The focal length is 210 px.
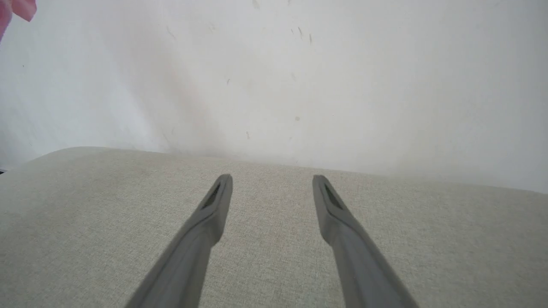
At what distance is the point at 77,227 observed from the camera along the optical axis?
24.1 centimetres

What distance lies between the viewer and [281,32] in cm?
37.8

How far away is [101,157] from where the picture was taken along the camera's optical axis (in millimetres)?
443

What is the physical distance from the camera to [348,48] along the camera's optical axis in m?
0.359

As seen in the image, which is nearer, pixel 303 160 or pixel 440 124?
pixel 440 124

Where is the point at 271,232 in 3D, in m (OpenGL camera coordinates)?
(-0.001, -0.085, -0.223)

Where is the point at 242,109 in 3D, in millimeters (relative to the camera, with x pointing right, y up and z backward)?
(-67, 99, -484)

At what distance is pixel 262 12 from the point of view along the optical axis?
0.370 metres

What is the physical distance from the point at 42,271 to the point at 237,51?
1.382 ft

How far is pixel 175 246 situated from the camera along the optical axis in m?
0.066

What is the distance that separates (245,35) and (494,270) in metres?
0.470

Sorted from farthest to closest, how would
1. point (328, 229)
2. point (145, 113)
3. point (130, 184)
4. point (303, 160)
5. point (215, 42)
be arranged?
point (145, 113) > point (303, 160) > point (215, 42) > point (130, 184) > point (328, 229)

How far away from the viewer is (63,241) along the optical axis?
224mm

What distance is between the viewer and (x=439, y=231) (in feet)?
0.719

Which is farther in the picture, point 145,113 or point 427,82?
point 145,113

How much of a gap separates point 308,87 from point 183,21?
285mm

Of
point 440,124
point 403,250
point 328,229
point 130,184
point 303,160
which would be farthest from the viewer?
point 303,160

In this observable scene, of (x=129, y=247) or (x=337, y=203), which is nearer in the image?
(x=337, y=203)

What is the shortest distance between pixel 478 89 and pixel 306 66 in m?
0.288

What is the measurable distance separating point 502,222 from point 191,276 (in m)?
0.335

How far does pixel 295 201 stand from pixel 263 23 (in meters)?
0.319

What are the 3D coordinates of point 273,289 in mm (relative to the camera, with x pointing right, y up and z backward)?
(1, -112, -171)

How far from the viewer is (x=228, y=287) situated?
174 mm
